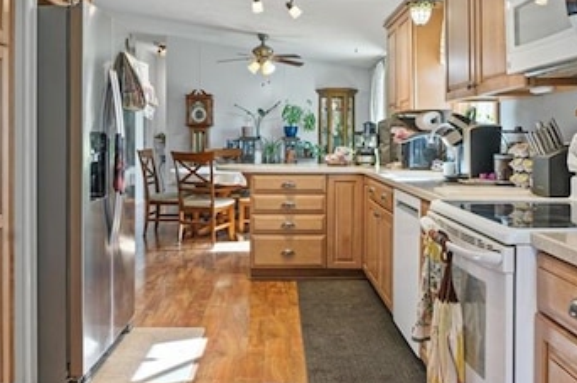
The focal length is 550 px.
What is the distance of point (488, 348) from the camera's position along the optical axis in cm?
164

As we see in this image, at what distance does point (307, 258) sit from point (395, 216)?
52.3 inches

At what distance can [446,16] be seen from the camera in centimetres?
305

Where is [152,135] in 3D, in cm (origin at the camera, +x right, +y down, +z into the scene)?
(-186, -77, 750)

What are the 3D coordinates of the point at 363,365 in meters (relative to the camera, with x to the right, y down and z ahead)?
(0.36, 0.83, 2.76)

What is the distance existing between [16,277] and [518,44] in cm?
219

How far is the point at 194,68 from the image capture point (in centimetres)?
790

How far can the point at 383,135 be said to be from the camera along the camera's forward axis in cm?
486

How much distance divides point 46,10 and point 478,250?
1.98 metres

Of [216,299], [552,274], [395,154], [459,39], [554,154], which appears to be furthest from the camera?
[395,154]

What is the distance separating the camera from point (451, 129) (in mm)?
3165

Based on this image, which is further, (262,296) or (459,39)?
(262,296)

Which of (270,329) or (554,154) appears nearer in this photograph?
(554,154)

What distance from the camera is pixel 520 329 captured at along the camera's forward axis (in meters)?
1.51

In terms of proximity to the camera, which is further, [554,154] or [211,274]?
[211,274]

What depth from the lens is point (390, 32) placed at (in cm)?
477

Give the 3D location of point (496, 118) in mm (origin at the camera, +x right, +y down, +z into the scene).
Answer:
(1255, -442, 3307)

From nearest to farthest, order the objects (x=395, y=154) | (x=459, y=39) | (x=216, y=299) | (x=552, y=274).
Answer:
1. (x=552, y=274)
2. (x=459, y=39)
3. (x=216, y=299)
4. (x=395, y=154)

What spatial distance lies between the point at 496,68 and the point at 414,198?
714 mm

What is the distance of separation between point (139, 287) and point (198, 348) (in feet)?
4.31

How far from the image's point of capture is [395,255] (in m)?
3.09

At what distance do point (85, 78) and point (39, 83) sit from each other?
0.19m

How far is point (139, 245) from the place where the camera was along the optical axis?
557 cm
